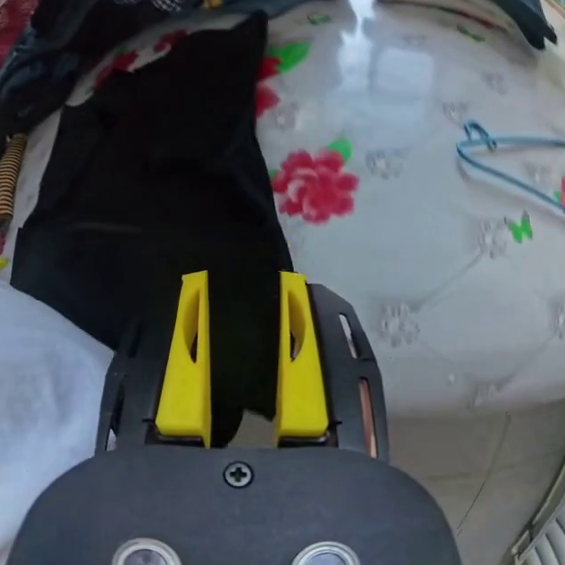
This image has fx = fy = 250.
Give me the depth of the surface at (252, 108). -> 290 millimetres
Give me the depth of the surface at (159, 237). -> 296 millimetres
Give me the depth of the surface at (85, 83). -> 445 millimetres
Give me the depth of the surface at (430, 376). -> 223 millimetres
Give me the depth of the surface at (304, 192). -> 272 millimetres
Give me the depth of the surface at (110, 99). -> 373 millimetres
